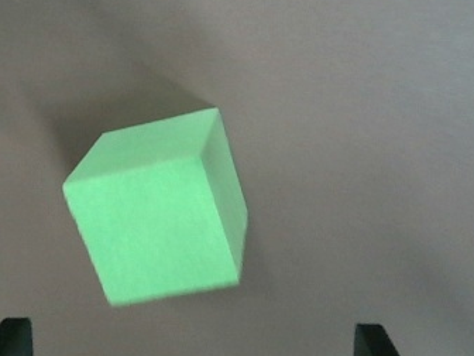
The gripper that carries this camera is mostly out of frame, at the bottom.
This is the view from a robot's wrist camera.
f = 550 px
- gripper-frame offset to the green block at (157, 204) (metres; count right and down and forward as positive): -0.016, -0.036, +0.040
